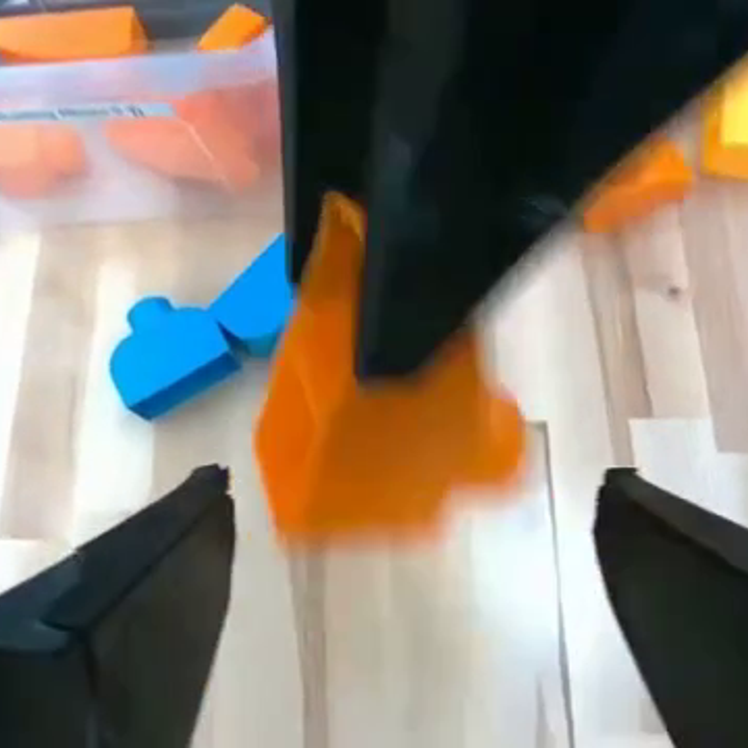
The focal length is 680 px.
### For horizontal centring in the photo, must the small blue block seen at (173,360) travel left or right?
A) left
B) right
B)

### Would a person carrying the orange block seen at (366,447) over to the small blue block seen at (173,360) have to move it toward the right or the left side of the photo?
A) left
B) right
A)

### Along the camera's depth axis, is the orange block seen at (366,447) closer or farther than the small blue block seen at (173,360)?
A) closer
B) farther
A)

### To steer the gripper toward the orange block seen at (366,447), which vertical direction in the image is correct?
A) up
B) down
A)

